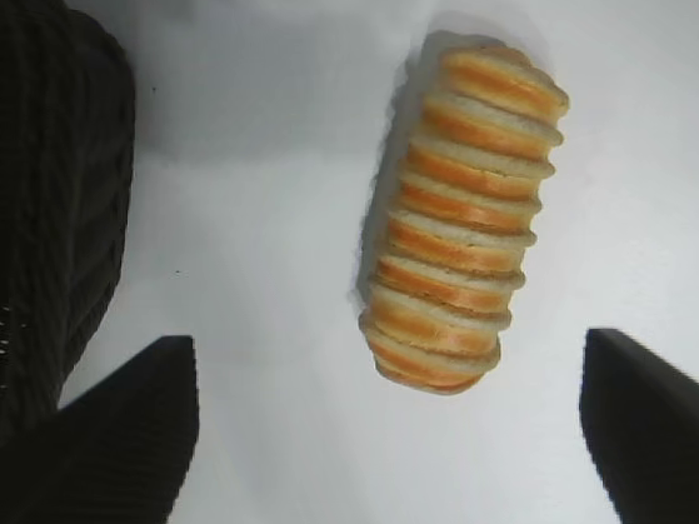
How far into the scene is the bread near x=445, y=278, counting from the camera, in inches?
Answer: About 10.4in.
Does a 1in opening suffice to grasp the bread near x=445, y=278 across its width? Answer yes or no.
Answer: No.
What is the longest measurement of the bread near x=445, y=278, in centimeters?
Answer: About 15.1cm.
